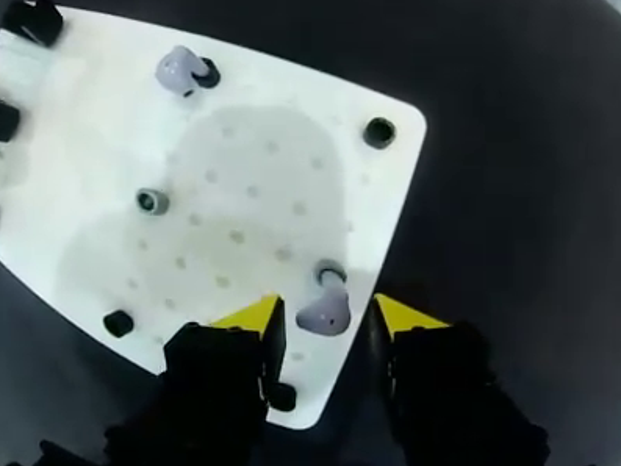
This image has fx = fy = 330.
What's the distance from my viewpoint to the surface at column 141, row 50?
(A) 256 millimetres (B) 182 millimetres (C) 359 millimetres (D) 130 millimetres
D
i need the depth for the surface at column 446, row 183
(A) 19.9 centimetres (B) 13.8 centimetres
B
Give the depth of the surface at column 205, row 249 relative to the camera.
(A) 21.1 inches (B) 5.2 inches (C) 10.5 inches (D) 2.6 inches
B
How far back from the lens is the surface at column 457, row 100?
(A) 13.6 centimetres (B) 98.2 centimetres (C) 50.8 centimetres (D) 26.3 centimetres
A
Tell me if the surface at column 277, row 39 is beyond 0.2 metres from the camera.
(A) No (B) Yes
A
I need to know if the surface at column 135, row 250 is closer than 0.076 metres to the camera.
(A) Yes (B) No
B
